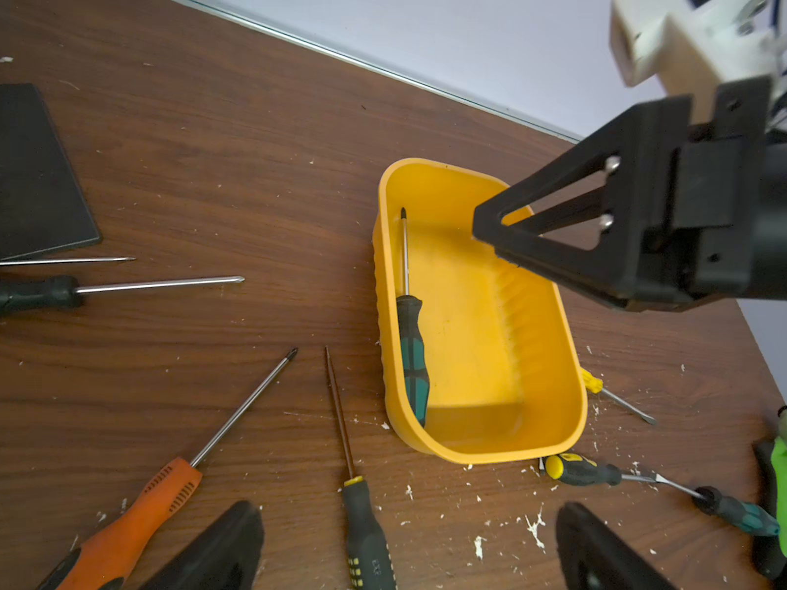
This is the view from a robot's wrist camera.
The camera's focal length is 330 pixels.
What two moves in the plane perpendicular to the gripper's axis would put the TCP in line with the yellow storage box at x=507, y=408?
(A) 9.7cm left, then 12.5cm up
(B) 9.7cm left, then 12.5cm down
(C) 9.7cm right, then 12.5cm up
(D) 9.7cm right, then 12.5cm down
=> D
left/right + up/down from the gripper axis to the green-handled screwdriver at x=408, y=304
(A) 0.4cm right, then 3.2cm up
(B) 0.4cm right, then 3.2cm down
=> B
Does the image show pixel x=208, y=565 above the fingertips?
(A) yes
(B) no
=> B
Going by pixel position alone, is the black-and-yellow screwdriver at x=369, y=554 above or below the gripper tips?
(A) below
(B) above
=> A
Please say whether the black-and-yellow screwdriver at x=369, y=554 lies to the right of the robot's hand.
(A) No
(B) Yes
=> A
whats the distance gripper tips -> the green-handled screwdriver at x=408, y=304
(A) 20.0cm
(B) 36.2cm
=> A
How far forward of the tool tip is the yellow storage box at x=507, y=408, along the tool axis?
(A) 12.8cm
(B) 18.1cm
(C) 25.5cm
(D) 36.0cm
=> B
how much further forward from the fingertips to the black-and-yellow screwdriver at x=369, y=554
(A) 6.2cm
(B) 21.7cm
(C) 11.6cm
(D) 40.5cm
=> A
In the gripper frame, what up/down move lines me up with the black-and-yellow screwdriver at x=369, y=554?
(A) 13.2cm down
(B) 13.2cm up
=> A
